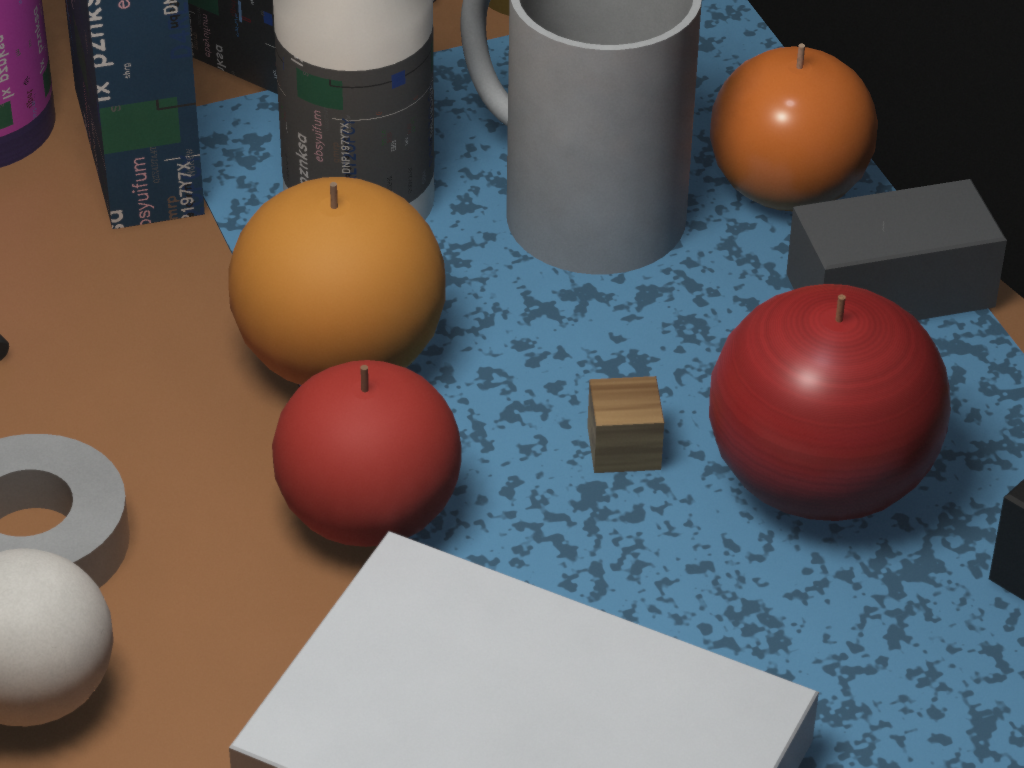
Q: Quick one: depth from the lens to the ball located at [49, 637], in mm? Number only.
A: 892
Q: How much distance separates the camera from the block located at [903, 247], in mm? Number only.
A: 1052
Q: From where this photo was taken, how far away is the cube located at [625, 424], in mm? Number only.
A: 998
